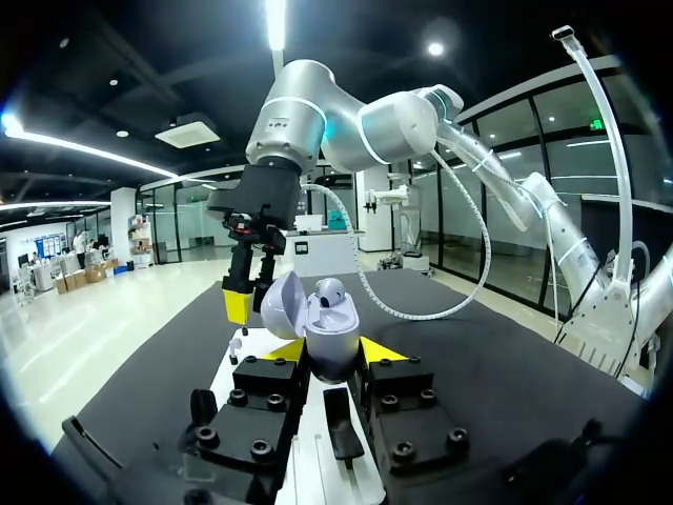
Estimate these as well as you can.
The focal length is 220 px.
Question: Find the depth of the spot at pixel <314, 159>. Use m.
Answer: 0.258 m

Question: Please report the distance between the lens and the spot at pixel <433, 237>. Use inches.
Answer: 140.6 in

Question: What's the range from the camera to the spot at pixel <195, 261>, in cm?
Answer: 455.5 cm

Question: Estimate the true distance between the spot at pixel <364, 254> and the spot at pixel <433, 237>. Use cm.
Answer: 156.4 cm

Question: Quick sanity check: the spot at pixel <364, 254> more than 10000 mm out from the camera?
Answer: no

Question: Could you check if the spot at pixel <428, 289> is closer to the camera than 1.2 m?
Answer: yes

